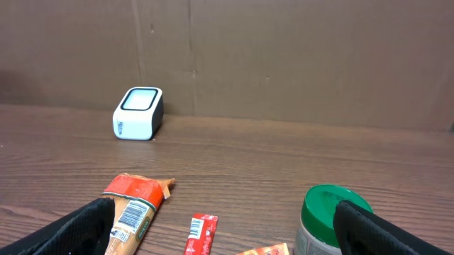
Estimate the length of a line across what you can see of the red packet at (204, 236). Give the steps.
Physical span ~ 2.9 cm
Opposite edges: (190, 233), (213, 238)
Span in the image = sqrt((213 - 190)**2 + (238 - 233)**2) = 24 px
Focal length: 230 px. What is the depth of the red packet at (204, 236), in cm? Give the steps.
Depth = focal length * physical span / span in the image = 230 * 2.9 / 24 = 27.8 cm
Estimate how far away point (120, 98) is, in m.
0.67
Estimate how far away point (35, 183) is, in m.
0.38
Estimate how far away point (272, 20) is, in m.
0.52
